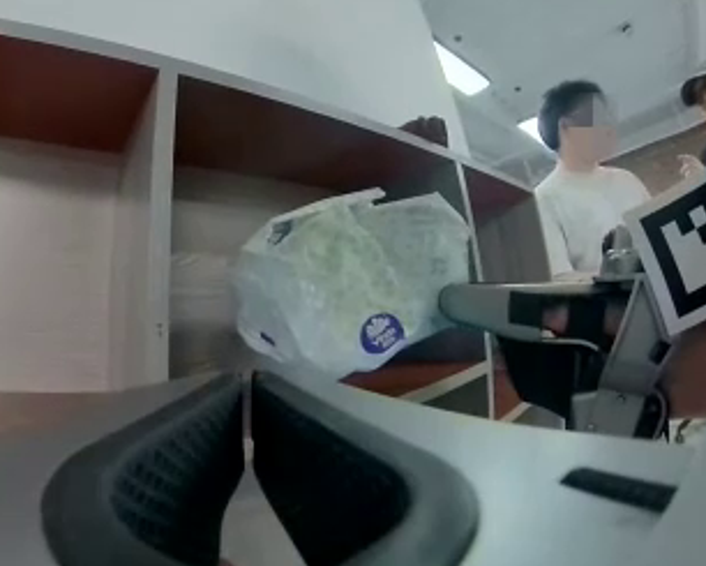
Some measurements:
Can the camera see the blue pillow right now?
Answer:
nope
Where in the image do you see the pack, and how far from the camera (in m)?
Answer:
<354, 285>, 0.198 metres
